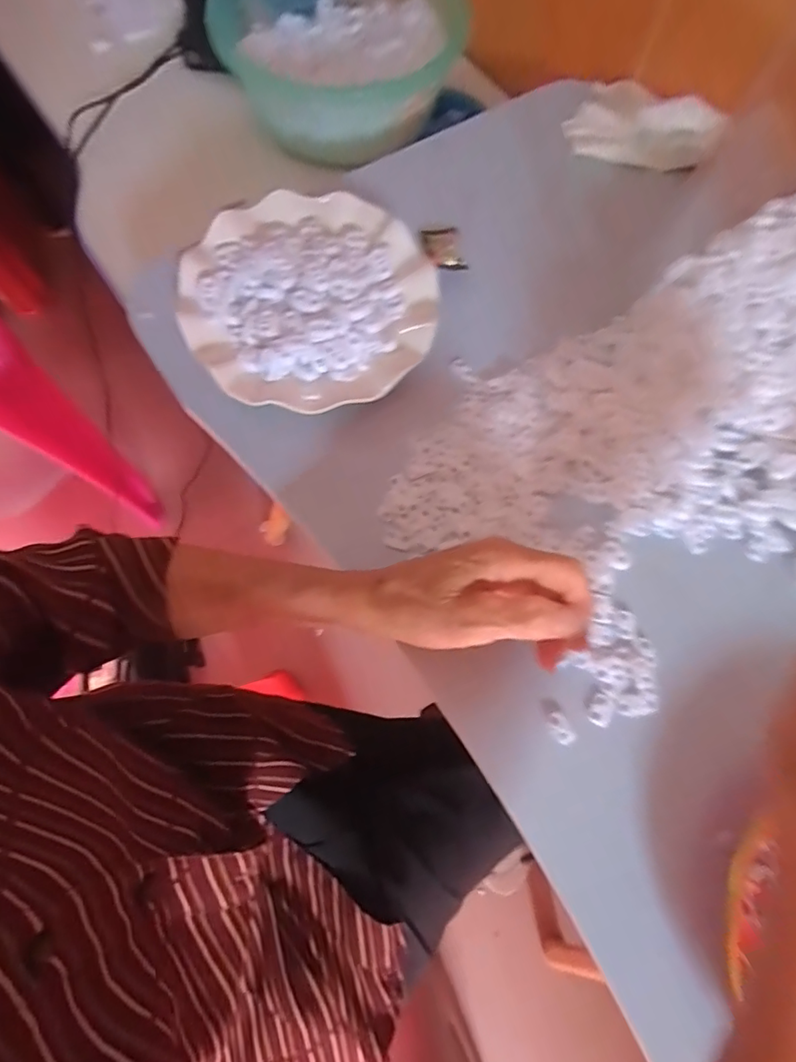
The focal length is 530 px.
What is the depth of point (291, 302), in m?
0.366
